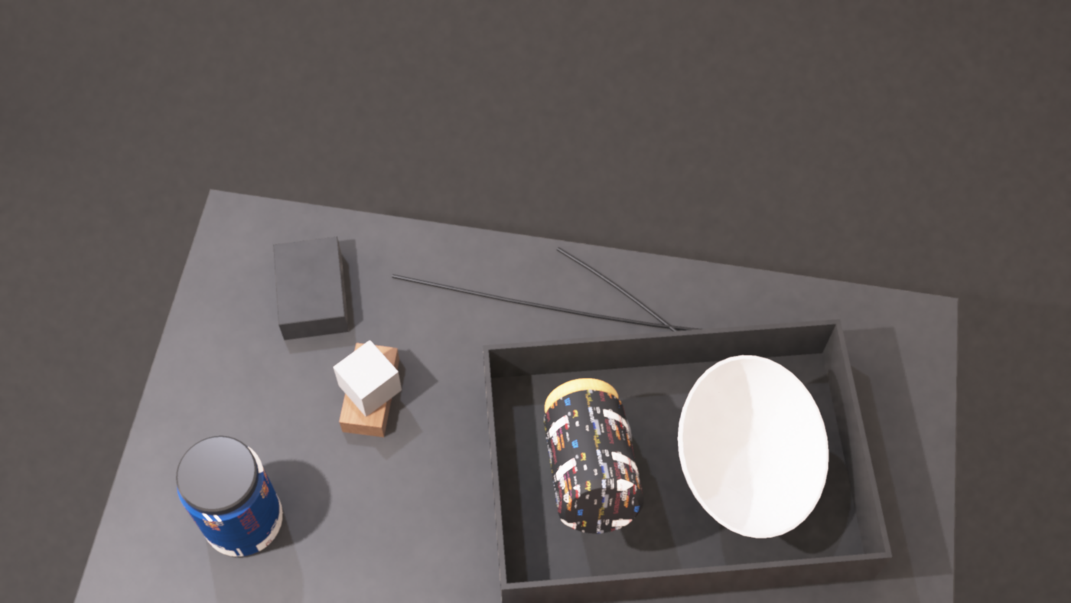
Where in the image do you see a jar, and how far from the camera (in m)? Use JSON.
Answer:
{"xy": [591, 457], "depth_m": 1.244}

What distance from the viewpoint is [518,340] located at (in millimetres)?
1463

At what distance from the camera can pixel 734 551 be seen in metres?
1.350

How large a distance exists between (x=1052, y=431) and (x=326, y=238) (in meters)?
1.326

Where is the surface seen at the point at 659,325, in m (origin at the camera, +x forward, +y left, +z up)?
(1.469, -0.138, -0.027)

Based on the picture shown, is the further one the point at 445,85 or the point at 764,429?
the point at 445,85

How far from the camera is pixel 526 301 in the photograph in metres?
1.481

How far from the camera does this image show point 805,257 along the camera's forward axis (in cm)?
232.5

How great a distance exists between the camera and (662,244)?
91.92 inches

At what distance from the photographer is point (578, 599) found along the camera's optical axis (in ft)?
4.305

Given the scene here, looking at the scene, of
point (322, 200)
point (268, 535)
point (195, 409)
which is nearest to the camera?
point (268, 535)

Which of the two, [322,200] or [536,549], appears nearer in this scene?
[536,549]

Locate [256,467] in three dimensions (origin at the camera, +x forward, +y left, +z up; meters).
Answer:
(1.245, 0.264, -0.158)

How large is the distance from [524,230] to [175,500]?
1.089 m

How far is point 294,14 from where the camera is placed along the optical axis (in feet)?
8.431

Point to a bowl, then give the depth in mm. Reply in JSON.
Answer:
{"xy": [753, 446], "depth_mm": 1352}

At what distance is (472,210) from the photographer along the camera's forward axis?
7.757ft

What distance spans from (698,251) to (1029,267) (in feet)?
1.917

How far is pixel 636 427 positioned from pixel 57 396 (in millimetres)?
1190
